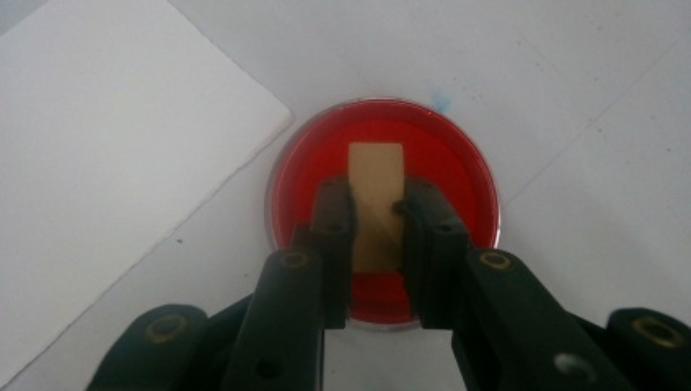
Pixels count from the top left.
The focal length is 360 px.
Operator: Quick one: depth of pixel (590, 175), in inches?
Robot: 5.5 in
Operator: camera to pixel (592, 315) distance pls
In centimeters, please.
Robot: 12.7 cm
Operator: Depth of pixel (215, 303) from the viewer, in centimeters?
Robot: 12.2 cm
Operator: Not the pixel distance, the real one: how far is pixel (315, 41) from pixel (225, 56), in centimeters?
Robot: 3.6 cm
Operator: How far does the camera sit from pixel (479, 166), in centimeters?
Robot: 12.1 cm
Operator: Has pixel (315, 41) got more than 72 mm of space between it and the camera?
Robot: yes
